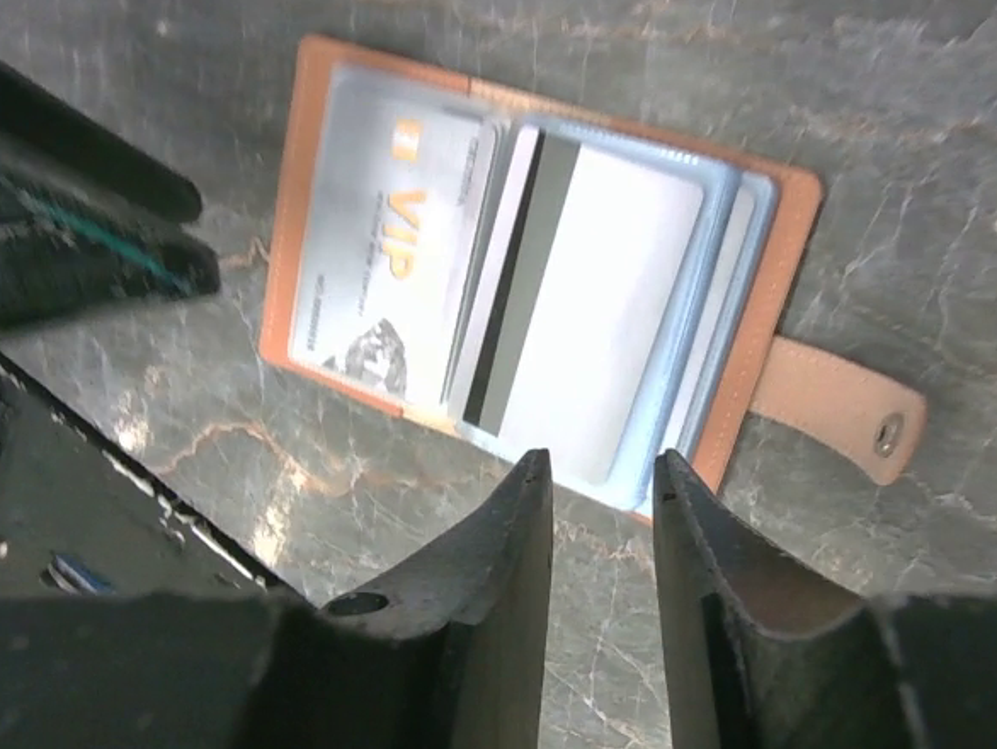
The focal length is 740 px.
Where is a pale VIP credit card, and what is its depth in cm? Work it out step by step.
Position in the image: (405, 152)
Edge pixels: (355, 384), (416, 103)
Size in the image = √((416 - 355)² + (384 - 103)²) = 288 px
Real size ≈ 8.8 cm
Depth = focal length × real size / size in the image = 740 × 8.8 / 288 = 22.6 cm
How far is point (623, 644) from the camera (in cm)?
22.8
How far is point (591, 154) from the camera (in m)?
0.189
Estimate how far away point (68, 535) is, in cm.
31.7
